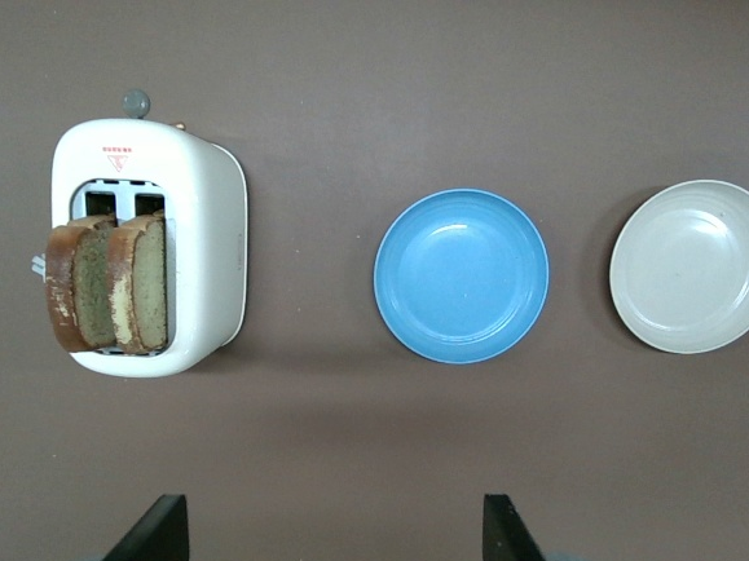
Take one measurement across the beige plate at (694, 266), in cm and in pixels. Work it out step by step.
Actual size ≈ 19.9 cm
Edge pixels: (694, 181), (694, 353)
Size in pixels = 353 − 181 = 172 px
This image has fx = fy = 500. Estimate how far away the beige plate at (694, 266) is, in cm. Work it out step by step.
Distance = focal length × actual size ÷ size in pixels = 500 × 19.9 ÷ 172 = 57.8 cm
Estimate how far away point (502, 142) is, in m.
0.565
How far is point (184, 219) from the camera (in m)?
0.423
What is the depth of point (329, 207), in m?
0.577
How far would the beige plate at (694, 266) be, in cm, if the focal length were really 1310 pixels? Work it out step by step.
Distance = focal length × actual size ÷ size in pixels = 1310 × 19.9 ÷ 172 = 151.6 cm
